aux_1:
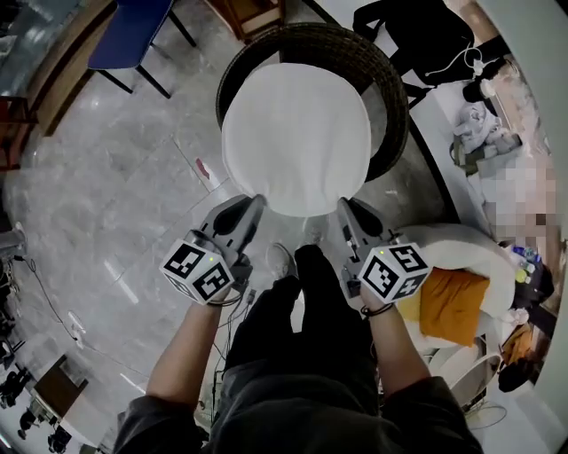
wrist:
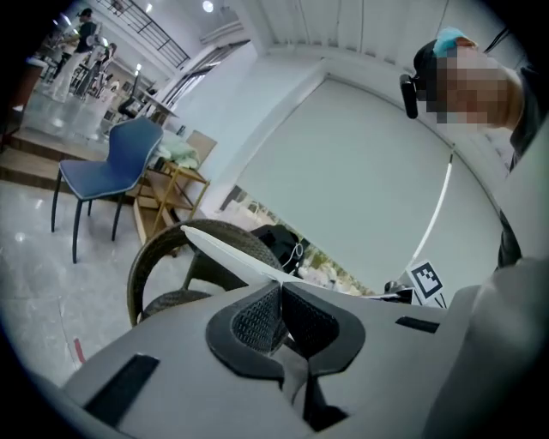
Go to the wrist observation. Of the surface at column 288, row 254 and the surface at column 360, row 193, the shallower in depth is the surface at column 288, row 254.
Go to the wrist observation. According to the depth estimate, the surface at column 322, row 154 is 39.5in from the camera.
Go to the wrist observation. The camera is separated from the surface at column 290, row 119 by 43.9in.
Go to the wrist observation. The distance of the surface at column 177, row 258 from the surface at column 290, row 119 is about 65.0in.
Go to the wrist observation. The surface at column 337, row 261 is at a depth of 36.6in.
